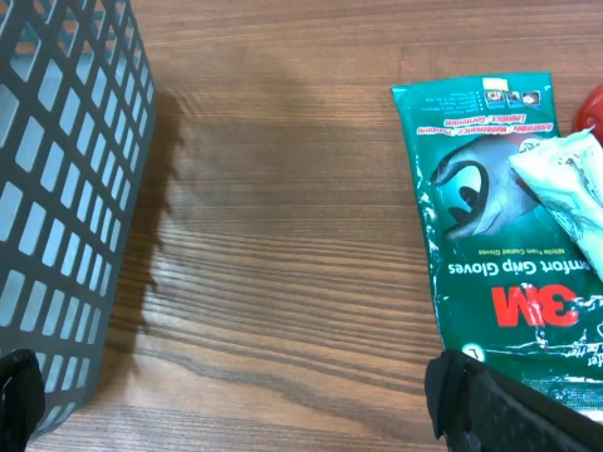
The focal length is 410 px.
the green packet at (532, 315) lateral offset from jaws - 21.6 centimetres right
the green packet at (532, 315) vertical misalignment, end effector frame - 11.9 centimetres down
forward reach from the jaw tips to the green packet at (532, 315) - 17.0 centimetres
